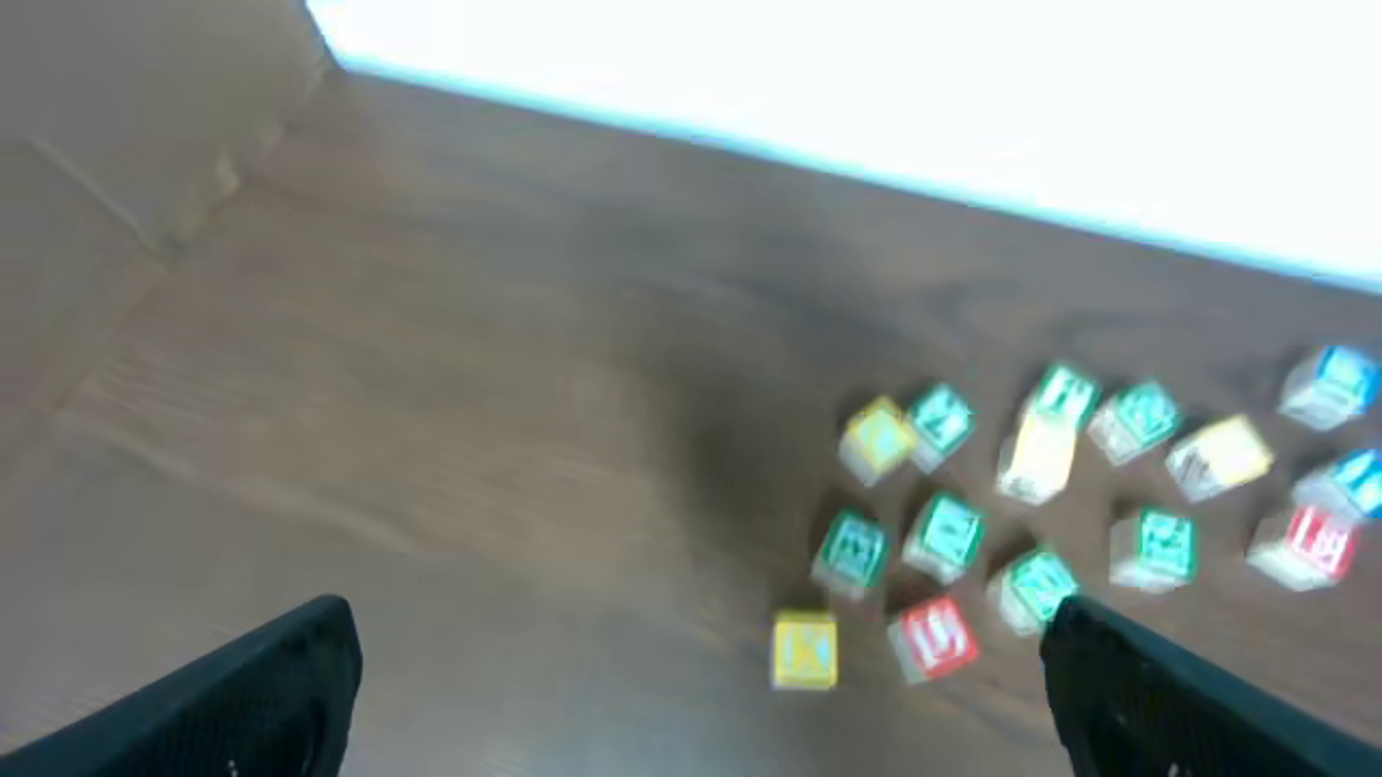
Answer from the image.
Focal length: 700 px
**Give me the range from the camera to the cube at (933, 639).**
roughly 34.9 cm

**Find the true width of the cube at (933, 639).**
roughly 3.9 cm

